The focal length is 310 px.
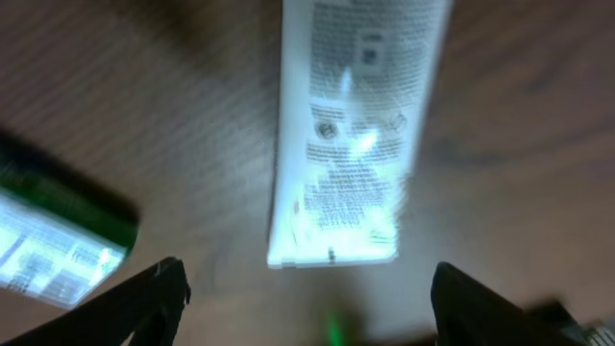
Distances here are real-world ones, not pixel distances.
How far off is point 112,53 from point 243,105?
2.14 inches

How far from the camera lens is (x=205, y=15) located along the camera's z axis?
11.8cm

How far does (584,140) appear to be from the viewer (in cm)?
16.7

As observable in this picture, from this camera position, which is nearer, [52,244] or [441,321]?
[441,321]

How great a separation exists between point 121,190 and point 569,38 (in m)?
0.221

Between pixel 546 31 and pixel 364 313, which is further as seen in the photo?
pixel 364 313

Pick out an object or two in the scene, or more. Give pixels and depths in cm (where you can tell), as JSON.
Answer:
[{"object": "green-white packet", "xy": [48, 235], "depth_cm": 13.7}, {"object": "white tube", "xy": [351, 125]}]

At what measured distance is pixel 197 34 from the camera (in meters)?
0.122

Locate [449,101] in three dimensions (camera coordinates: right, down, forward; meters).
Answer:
(0.068, -0.033, 0.147)

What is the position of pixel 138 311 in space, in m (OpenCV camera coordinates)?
(-0.039, 0.033, 0.073)

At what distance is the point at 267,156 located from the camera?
0.155 meters

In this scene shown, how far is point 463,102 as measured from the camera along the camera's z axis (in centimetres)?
14.8

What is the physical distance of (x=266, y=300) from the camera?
21.8 cm

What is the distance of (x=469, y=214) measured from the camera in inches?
7.45

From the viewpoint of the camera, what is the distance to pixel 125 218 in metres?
0.168

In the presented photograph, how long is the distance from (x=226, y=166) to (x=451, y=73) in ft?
0.374

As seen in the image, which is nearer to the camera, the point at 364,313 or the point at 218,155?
the point at 218,155

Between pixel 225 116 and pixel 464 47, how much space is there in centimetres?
10.9
